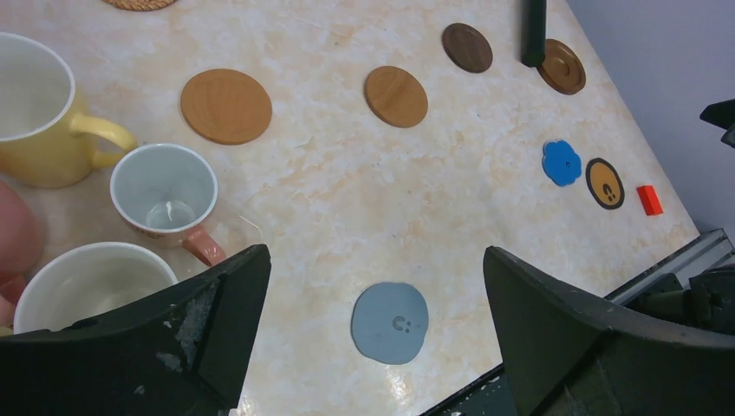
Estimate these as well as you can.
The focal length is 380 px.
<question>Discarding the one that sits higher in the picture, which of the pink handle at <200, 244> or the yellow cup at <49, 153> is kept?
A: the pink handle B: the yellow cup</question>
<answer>A</answer>
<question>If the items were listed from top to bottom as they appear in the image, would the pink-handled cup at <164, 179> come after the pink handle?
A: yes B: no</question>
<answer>B</answer>
